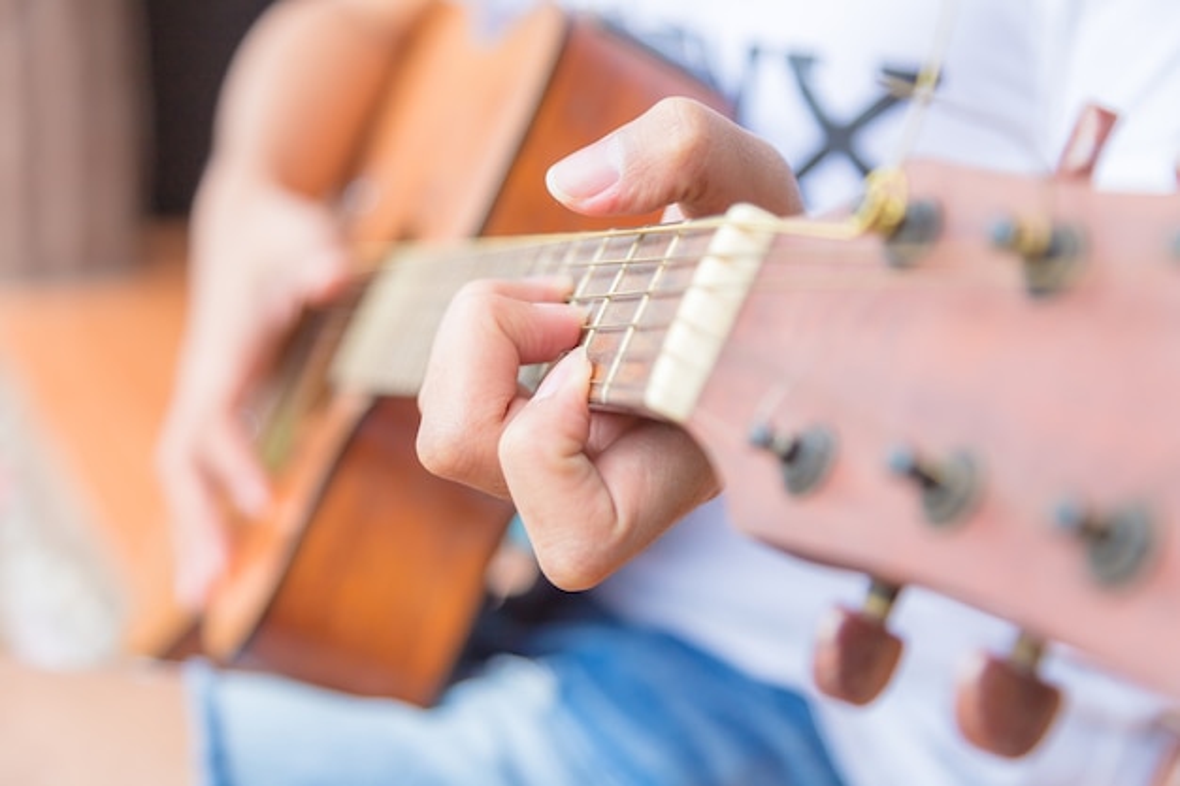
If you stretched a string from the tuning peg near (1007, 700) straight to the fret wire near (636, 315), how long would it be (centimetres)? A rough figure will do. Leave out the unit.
14

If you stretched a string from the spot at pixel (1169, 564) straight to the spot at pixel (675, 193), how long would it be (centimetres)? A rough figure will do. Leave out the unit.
19

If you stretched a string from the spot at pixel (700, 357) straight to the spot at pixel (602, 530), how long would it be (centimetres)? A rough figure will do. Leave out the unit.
6

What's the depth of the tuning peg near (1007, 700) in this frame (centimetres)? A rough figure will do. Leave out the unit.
52

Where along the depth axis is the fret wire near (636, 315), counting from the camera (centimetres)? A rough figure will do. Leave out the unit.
53

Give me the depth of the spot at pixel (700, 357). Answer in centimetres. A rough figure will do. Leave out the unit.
51

